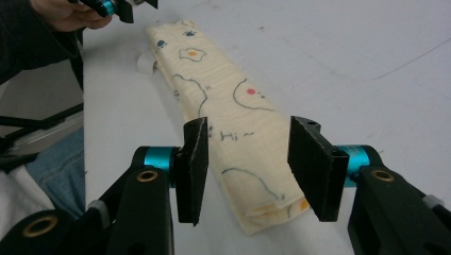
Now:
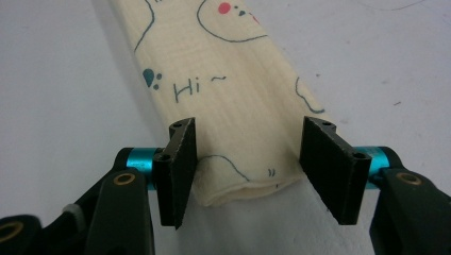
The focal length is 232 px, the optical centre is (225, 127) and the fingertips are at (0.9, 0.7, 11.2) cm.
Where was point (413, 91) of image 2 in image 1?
[393, 141]
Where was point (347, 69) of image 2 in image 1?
[339, 129]
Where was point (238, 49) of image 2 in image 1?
[261, 115]
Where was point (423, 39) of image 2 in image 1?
[399, 99]
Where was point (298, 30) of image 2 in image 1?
[301, 104]
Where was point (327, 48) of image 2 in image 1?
[323, 115]
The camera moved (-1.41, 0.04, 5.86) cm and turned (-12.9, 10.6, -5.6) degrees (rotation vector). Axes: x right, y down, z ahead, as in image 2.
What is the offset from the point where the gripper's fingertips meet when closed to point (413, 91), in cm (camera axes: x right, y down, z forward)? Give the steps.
In image 1: (393, 141)
Lens distortion: small
Without the rotation = (393, 141) rotated by (12.9, -10.6, 5.6) degrees = (336, 102)
Parallax in x = 336 − 413 = -77 px
Pixels from centre = 336 − 225 = 111 px
Depth = (focal length × move right − pixels from centre × move ahead) ÷ parallax = (232 × (-1.41) − 111 × 5.86) ÷ (-77) = (-327.12 − 650.46) ÷ (-77) = -977.58 ÷ (-77) = 12.7 cm
Right of the camera = (x − centre x) × depth ÷ focal length = (413 − 225) × 12.7 ÷ 232 = 10.3 cm
Down from the camera = (y − centre y) × depth ÷ focal length = (91 − 127) × 12.7 ÷ 232 = -2.0 cm
From the fingertips = (right, down, depth) − fingertips = (10.3, -2.0, 12.7) − (0.9, 0.7, 11.2) = (9.4, -2.7, 1.5) cm
Would closing now pinch that exact spot? no
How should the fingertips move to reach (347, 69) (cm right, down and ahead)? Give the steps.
In image 1: (339, 129)
Lens distortion: small
Without the rotation = (339, 129) rotated by (12.9, -10.6, 5.6) degrees = (293, 86)
Parallax in x = 293 − 347 = -54 px
Pixels from centre = 293 − 225 = 68 px
Depth = (focal length × move right − pixels from centre × move ahead) ÷ parallax = (232 × (-1.41) − 68 × 5.86) ÷ (-54) = (-327.12 − 398.48) ÷ (-54) = -725.6 ÷ (-54) = 13.4 cm
Right of the camera = (x − centre x) × depth ÷ focal length = (347 − 225) × 13.4 ÷ 232 = 7.0 cm
Down from the camera = (y − centre y) × depth ÷ focal length = (69 − 127) × 13.4 ÷ 232 = -3.4 cm
From the fingertips = (right, down, depth) − fingertips = (7.0, -3.4, 13.4) − (0.9, 0.7, 11.2) = (6.1, -4.1, 2.2) cm
Would closing now pinch that exact spot? no
